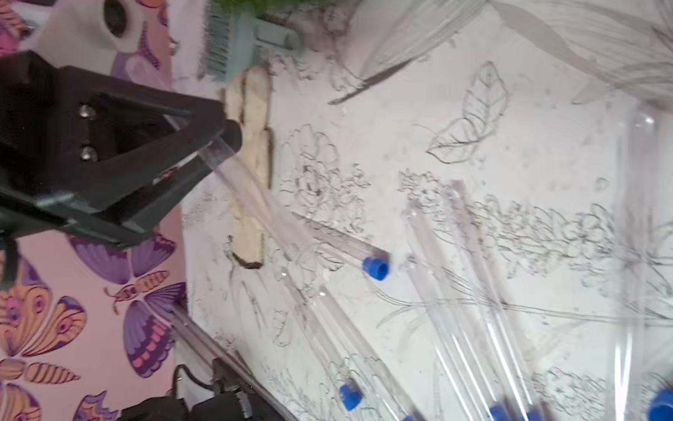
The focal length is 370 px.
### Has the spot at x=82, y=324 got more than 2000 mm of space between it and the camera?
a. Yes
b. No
b. No

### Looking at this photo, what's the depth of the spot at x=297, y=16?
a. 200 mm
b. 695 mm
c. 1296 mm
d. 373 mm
d. 373 mm

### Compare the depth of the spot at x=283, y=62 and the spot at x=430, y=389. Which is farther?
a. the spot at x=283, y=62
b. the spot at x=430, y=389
a. the spot at x=283, y=62

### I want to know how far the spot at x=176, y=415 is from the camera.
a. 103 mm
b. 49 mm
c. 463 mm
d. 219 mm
c. 463 mm

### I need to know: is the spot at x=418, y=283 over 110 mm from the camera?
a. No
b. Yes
b. Yes

